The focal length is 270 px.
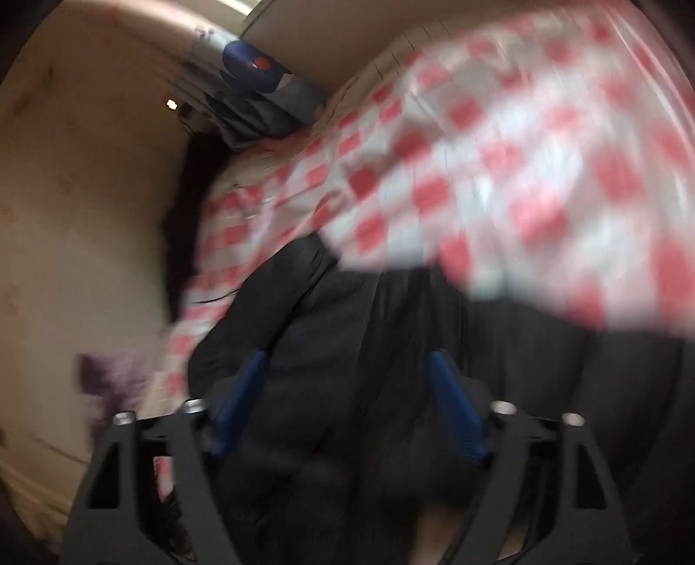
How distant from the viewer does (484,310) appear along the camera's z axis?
0.224 metres

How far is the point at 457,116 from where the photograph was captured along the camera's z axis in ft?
1.103

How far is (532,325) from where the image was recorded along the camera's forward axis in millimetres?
184

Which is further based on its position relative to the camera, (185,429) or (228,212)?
(228,212)

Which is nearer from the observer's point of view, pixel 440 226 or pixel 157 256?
pixel 440 226

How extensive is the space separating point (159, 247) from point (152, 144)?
0.551 meters

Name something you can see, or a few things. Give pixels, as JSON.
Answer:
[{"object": "jacket", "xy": [391, 370]}]

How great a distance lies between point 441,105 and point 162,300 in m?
1.146

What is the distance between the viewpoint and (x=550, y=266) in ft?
0.601

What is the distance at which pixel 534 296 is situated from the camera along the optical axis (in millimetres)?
189

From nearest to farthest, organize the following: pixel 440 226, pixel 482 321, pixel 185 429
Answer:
1. pixel 185 429
2. pixel 482 321
3. pixel 440 226

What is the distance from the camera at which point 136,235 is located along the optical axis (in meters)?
0.883

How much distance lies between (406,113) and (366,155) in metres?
0.116

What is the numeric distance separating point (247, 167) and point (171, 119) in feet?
1.809

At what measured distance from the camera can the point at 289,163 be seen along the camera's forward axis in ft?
2.179

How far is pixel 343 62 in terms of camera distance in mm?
649

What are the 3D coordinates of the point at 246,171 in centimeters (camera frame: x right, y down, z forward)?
(-31.3, -36.4, 77.1)

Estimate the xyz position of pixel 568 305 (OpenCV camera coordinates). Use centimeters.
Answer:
(17.9, 1.7, 15.8)
